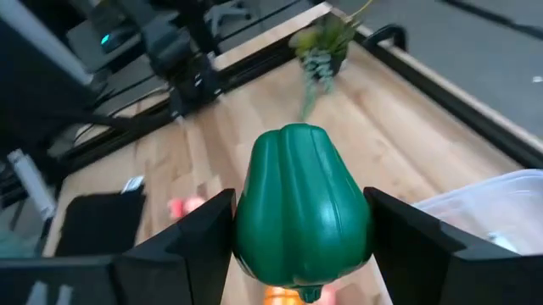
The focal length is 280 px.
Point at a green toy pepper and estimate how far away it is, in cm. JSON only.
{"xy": [304, 225], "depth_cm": 8.0}
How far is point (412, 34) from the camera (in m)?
1.99
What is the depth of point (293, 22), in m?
0.75
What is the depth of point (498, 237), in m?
0.29
